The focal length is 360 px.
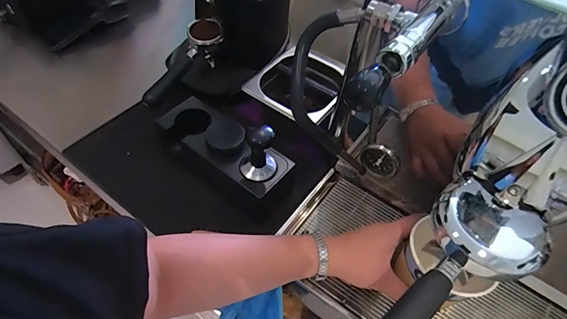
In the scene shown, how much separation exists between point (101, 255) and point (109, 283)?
1.9 cm

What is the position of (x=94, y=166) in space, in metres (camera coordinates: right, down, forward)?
(-0.352, 0.014, 0.656)

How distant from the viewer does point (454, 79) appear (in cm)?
85.6

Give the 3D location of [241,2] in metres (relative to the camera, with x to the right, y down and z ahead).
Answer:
(-0.081, -0.296, 0.698)

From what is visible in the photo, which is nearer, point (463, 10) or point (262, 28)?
point (463, 10)

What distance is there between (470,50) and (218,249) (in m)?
0.715

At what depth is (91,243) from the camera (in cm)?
22.7

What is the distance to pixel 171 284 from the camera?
32.7 centimetres

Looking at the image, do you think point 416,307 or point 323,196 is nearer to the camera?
point 416,307

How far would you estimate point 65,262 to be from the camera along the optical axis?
0.211m

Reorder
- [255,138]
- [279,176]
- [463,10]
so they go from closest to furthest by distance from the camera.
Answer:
[463,10] < [255,138] < [279,176]

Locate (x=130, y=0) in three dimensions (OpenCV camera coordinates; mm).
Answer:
(-436, -450, 1035)

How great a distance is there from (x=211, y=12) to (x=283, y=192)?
378 mm

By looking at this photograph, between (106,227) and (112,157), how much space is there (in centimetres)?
46.4

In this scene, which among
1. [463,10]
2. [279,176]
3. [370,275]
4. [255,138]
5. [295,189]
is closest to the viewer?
[463,10]

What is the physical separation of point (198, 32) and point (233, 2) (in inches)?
3.66

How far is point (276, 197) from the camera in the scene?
25.12 inches

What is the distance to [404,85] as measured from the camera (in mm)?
592

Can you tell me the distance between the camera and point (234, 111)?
0.736 metres

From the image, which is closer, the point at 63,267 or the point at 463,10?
the point at 63,267

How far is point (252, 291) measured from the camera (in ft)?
1.219

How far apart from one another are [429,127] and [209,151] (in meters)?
0.341

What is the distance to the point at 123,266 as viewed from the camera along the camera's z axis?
242 mm
